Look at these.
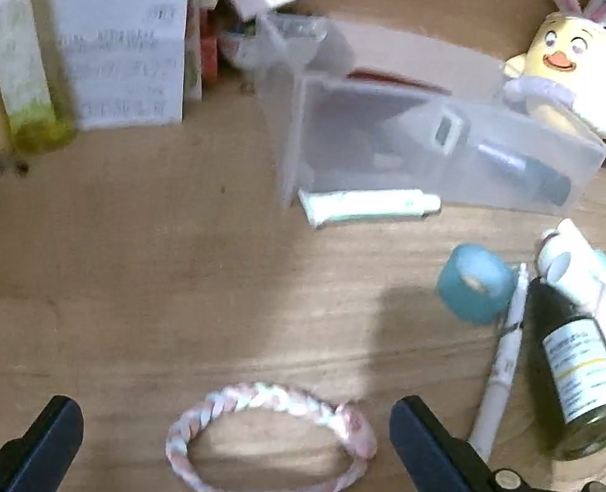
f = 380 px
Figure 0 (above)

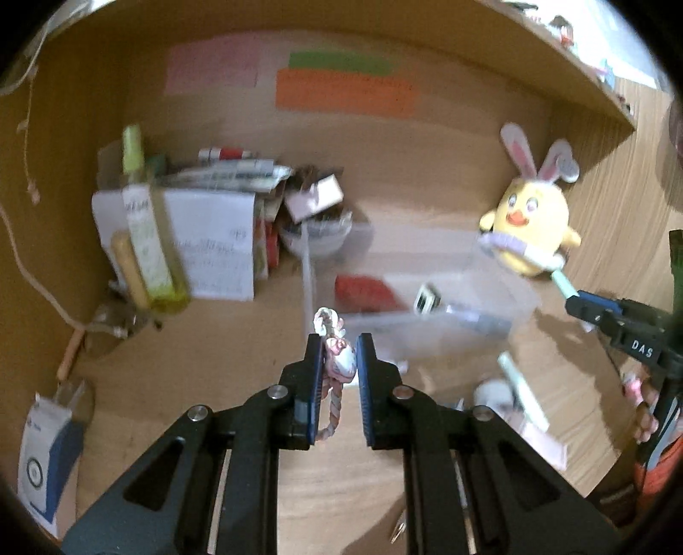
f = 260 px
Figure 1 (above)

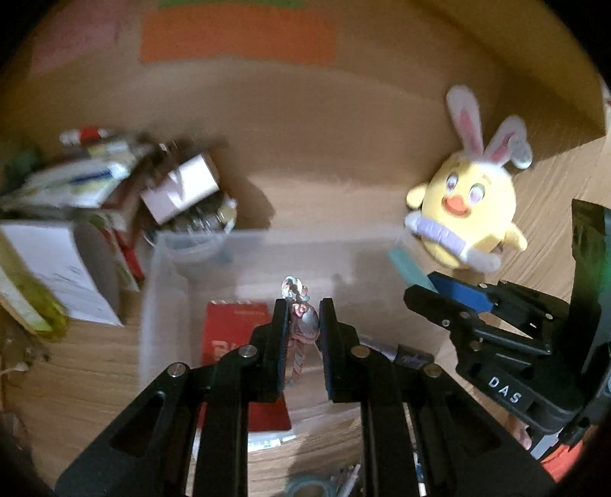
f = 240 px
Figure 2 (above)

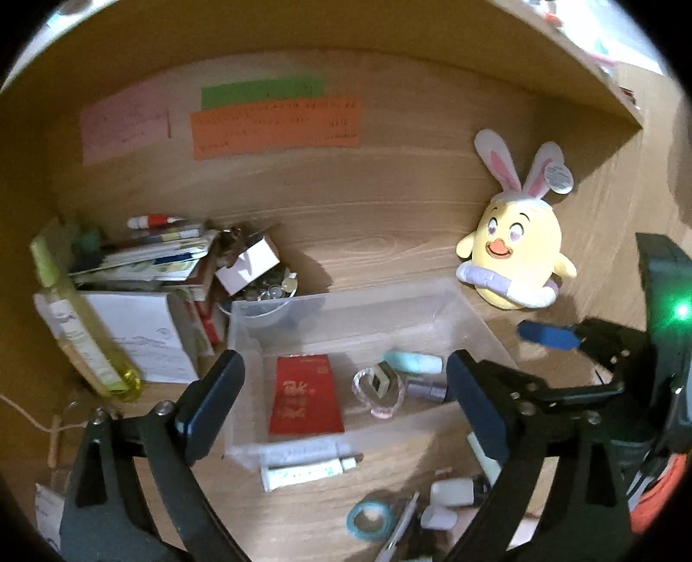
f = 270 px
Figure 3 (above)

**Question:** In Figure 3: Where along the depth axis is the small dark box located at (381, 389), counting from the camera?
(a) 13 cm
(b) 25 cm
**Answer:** b

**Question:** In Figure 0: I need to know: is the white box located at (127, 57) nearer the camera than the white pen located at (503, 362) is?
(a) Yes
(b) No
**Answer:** b

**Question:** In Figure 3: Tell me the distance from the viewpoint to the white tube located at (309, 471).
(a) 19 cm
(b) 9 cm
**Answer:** a

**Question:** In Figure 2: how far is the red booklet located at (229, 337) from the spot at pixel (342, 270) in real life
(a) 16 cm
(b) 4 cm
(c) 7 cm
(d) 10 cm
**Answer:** a

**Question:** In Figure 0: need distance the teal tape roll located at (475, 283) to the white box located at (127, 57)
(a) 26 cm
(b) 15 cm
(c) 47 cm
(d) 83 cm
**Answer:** a

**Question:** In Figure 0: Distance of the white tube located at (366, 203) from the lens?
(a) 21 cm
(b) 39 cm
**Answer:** a

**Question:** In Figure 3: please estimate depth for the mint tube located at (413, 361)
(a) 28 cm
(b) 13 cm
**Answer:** a

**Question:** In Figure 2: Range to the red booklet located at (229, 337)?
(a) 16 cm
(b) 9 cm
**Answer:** a

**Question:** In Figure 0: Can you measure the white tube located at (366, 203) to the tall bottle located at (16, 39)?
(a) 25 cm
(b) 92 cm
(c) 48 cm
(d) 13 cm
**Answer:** a

